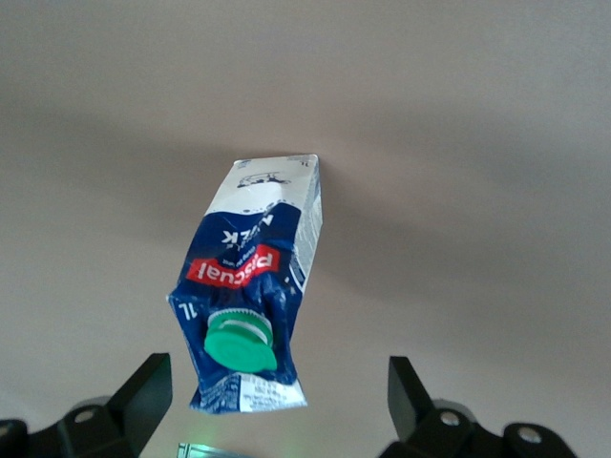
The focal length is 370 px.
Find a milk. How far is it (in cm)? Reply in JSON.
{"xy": [253, 305], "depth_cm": 16.8}
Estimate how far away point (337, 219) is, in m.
0.35
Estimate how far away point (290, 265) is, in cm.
18.6
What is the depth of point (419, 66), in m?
0.28
